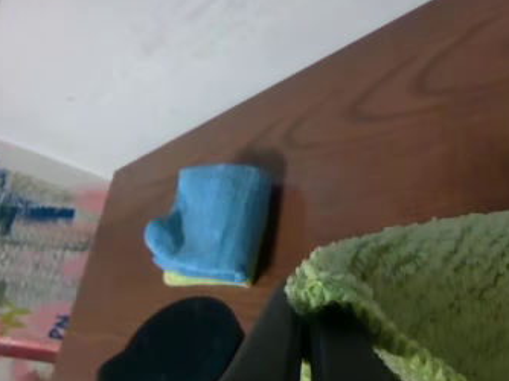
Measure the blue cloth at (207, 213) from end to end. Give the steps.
Real size ≈ 13.2 cm
Edges: (196, 276), (216, 165)
Apparent size = √((216 - 196)² + (276 - 165)²) = 113 px
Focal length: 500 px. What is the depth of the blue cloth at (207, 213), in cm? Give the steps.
Depth = focal length · real size / apparent size = 500 · 13.2 / 113 = 58.4 cm
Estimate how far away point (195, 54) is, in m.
0.754
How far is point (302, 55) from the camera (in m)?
0.703
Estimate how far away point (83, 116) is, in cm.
101.1
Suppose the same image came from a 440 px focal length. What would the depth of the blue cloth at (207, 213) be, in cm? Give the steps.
Depth = focal length · real size / apparent size = 440 · 13.2 / 113 = 51.4 cm
